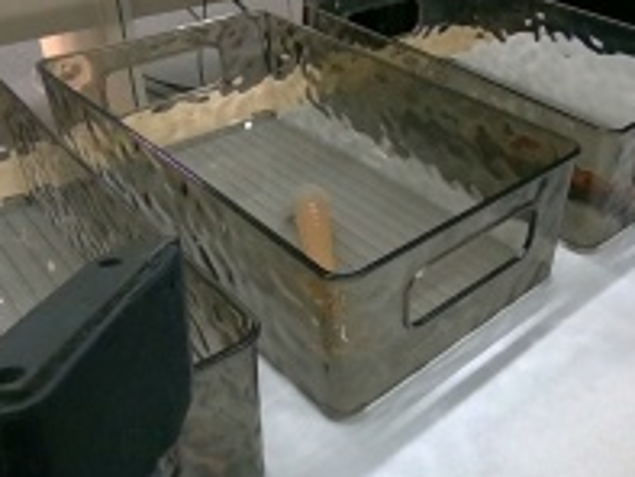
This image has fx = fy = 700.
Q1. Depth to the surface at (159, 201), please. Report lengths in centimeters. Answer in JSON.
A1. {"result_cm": 34}

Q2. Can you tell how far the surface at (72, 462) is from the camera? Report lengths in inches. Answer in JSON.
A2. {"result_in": 3}

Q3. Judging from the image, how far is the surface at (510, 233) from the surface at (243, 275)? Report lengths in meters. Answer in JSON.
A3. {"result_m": 0.15}

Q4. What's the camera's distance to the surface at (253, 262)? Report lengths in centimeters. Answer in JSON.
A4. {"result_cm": 28}

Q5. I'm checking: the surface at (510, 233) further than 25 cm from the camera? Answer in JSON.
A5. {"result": true}

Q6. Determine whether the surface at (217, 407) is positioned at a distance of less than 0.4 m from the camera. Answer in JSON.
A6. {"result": true}

